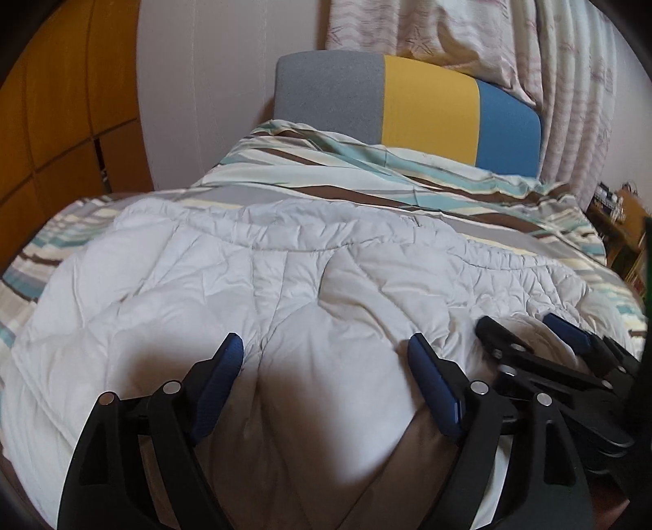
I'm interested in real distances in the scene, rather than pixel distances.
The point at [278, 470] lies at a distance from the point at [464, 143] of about 40.1 inches.
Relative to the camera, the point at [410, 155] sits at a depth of 29.4 inches.
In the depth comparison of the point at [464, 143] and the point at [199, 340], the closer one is the point at [199, 340].
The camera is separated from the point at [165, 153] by 45.3 inches.
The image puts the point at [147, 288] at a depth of 5.1 inches.
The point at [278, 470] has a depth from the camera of 3.0 inches.
